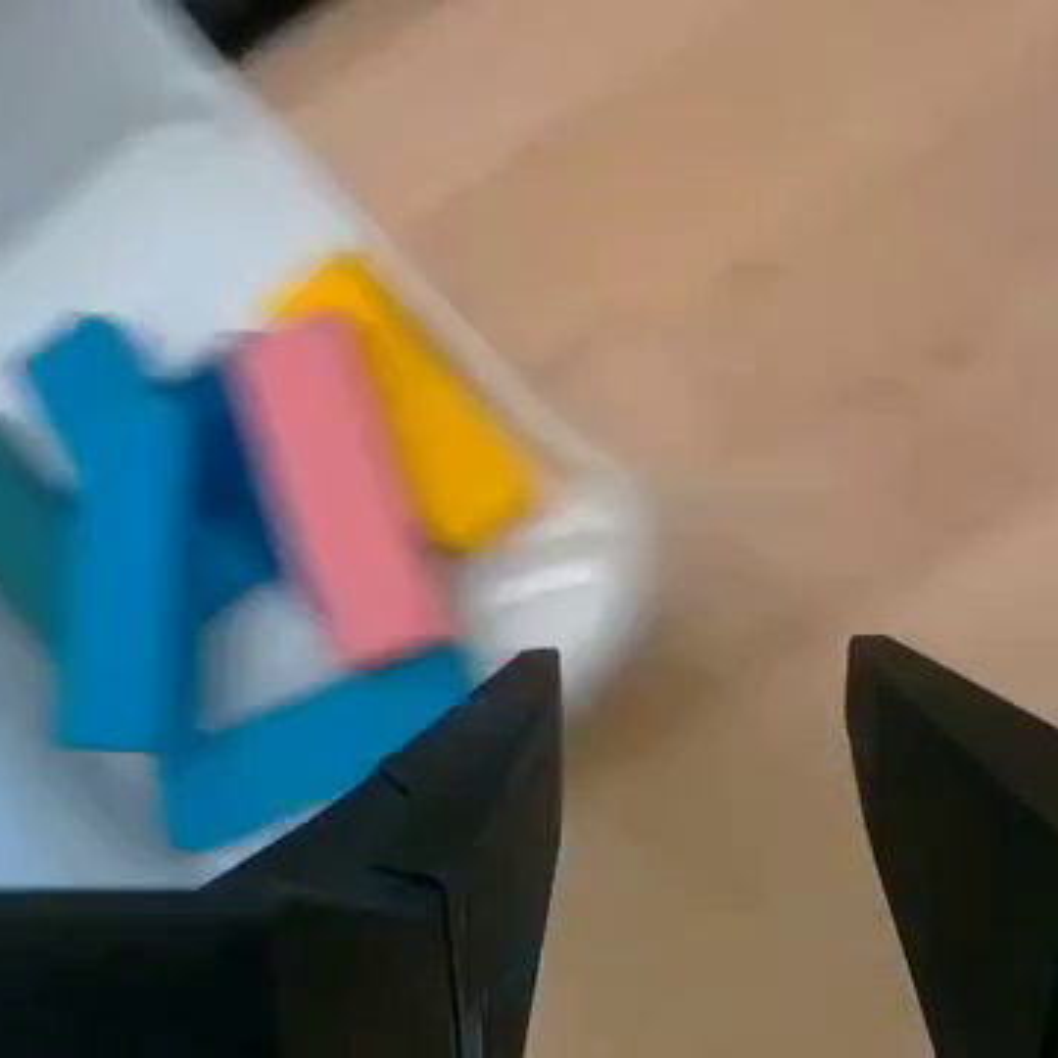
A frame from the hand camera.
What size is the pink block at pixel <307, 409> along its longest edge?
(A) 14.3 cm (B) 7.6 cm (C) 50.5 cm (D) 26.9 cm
B

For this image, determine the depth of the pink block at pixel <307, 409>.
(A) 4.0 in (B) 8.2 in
B

